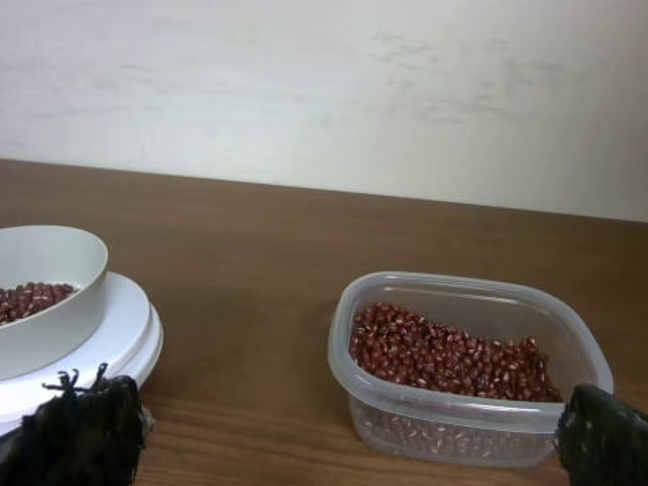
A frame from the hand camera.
Question: The bowl at 0,258: nearer than 20cm to the end effector's fingertips? True or false?
Answer: false

